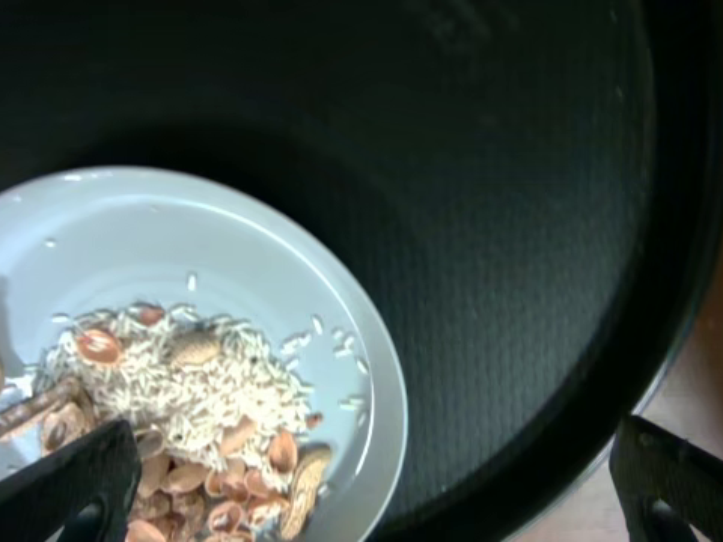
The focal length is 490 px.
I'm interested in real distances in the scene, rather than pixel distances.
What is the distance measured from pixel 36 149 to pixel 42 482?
146 millimetres

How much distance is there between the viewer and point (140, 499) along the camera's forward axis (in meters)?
0.187

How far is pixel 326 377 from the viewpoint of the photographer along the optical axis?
19.3cm

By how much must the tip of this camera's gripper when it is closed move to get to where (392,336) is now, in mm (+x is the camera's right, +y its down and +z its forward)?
(10, -8, 97)

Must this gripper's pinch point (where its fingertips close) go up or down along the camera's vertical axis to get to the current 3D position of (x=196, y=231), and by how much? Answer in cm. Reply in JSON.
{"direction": "up", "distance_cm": 4.8}

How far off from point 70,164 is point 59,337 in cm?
6.6

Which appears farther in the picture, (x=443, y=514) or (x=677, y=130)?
(x=443, y=514)

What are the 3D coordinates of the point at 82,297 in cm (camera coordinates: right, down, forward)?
(-10.5, 1.0, 18.7)

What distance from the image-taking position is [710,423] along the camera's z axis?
20.3 cm

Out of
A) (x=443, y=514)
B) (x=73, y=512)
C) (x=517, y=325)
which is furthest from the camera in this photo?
(x=443, y=514)

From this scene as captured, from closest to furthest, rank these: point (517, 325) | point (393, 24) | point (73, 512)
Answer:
point (73, 512) → point (393, 24) → point (517, 325)

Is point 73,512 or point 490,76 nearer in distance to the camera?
point 73,512

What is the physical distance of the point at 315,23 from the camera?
0.164 m

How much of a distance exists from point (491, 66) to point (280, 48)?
72 millimetres

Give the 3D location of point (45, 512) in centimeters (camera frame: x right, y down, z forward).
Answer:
(-4.5, 3.5, 7.1)

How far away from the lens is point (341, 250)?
184 mm

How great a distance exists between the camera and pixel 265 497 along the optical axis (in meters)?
0.203

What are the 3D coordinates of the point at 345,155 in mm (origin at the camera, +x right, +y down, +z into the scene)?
(-6, -41, 175)

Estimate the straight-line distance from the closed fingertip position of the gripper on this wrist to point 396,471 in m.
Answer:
0.105

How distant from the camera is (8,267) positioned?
0.602 feet

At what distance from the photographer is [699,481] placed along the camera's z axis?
0.068 meters

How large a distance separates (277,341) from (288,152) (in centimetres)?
7.1

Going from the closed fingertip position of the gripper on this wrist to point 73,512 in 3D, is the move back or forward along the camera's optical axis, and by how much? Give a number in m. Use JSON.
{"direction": "back", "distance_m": 0.018}

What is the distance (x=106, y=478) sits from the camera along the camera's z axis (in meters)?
0.086

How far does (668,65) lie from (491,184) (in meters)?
0.071

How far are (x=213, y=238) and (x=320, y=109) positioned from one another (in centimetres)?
6.0

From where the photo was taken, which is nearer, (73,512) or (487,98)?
(73,512)
